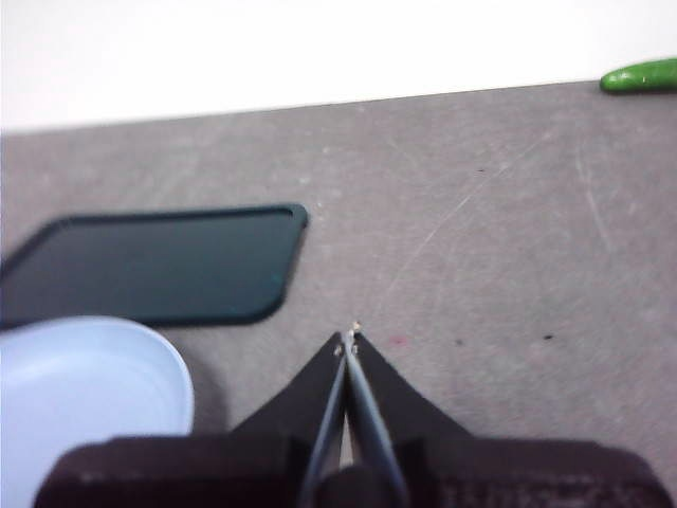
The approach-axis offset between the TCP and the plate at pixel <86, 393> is 0.142 m.
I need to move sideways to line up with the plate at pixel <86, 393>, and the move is 0.163 m left.
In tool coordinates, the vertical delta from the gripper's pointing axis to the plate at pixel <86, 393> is 0.117 m down.
